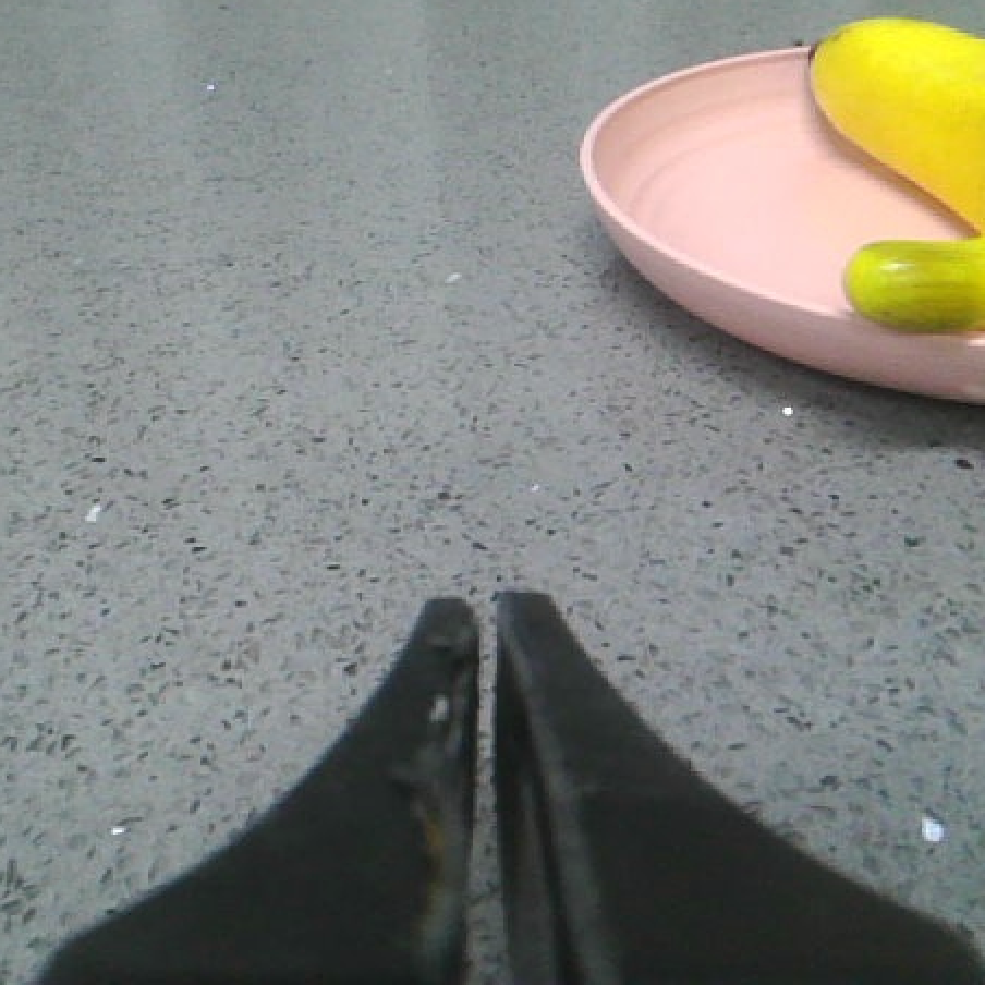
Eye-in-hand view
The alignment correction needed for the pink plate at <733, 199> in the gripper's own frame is 7.8 centimeters right and 2.1 centimeters up.
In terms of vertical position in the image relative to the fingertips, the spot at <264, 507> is further up.
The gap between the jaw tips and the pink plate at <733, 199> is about 23.7 centimeters.
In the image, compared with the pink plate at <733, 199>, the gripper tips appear lower.
